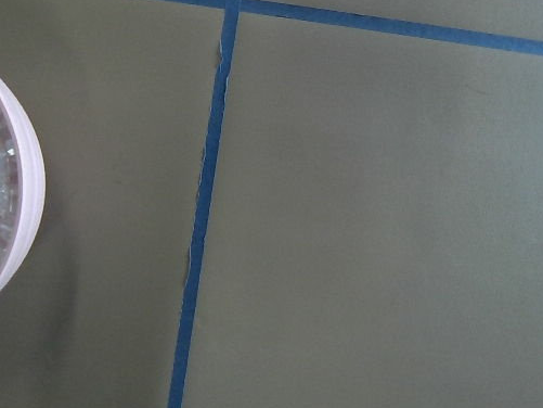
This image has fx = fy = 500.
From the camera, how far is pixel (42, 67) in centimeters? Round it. Close to 36 cm.
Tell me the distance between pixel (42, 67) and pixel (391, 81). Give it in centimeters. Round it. That's roughly 25 cm.
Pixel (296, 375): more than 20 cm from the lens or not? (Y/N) Y
